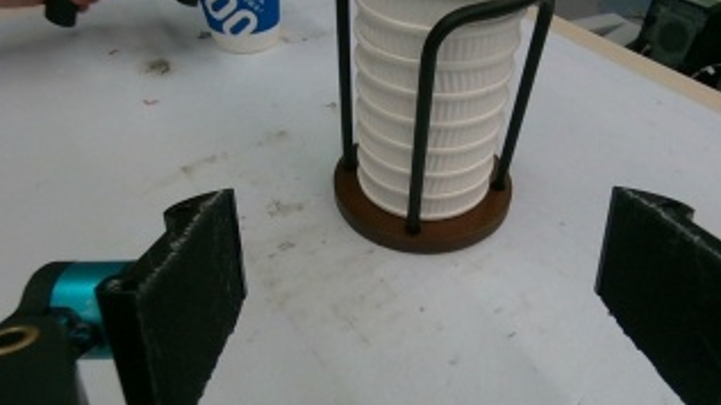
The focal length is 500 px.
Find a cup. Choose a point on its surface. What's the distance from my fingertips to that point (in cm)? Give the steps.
Where the fingertips would meet: pixel (421, 273), depth ≈ 11.2 cm
Cup: pixel (242, 35), depth ≈ 41.3 cm
Forward = object depth - fingertip depth = 41.3 - 11.2 = 30.1 cm
Right of the fingertips ≈ -12.6 cm
Down from the fingertips ≈ -18.2 cm
Distance = sqrt(forward^2 + right^2 + down^2) = sqrt(30.1^2 + (-12.6)^2 + (-18.2)^2) = 37.4 cm
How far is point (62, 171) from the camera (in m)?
0.313
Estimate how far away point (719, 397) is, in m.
0.076
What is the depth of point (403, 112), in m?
0.227
